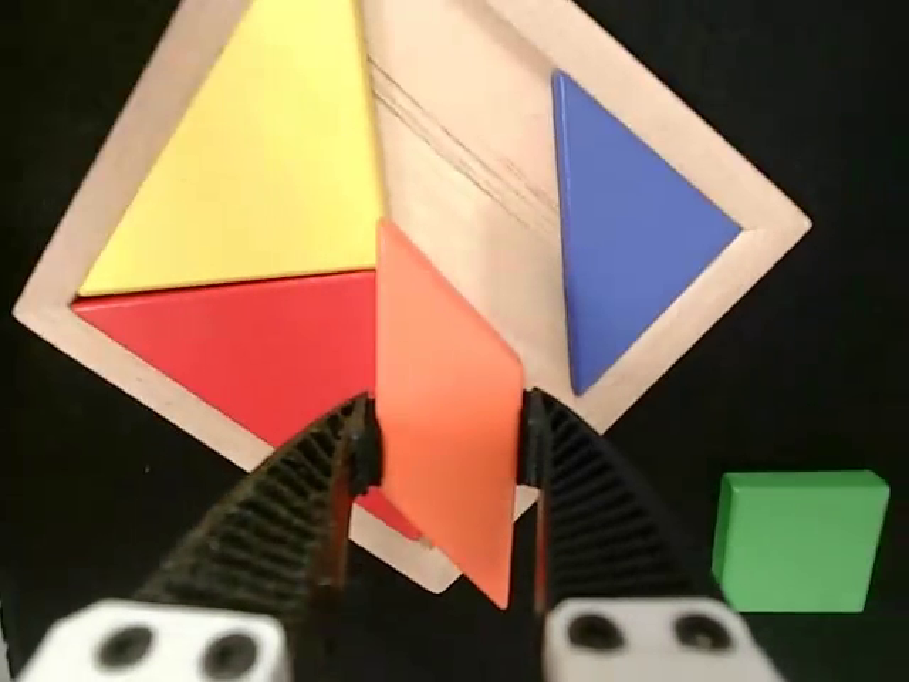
### How much is the width of the green square? Use a full sentence.
From the image, the width of the green square is estimated at 1.5 inches.

### Looking at this photo, what's the depth of the tray? Tell me briefly.
Measured from the camera, the tray is 5.0 inches away.

### Which is nearer to the camera, would you say: the green square or the yellow triangle? Use a full sentence.
In the depth comparison of the green square and the yellow triangle, the closer one is the yellow triangle.

